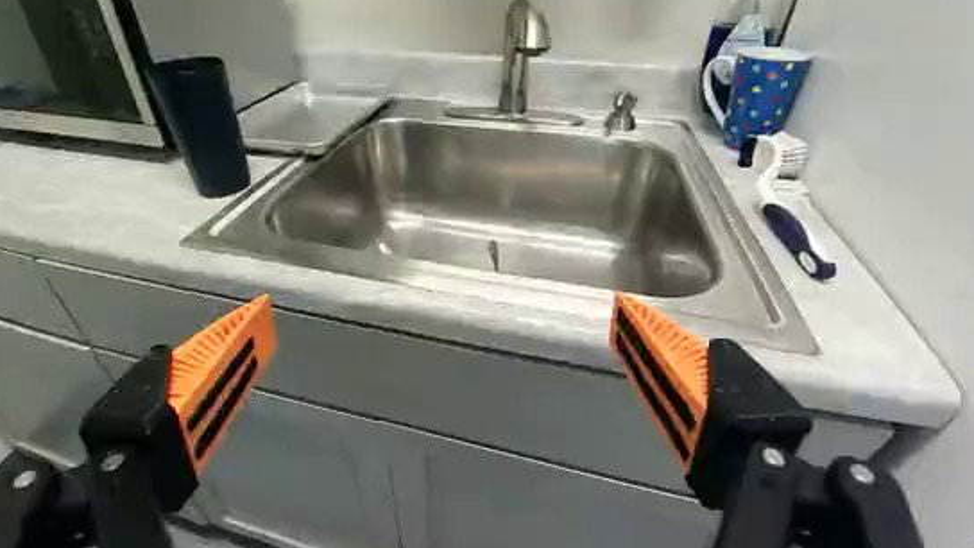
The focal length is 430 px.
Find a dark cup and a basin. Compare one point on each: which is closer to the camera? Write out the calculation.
Dark cup: pixel (203, 133), depth: about 52.3 cm
Basin: pixel (468, 183), depth: about 84.3 cm
Comparison: 52.3 < 84.3
Closer to the camera: dark cup
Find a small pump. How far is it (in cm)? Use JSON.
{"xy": [620, 113], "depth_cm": 75.8}
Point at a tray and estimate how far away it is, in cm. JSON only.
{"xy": [312, 117], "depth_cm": 80.2}
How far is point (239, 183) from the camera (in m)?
0.58
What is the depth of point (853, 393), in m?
0.32
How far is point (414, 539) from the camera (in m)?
0.68
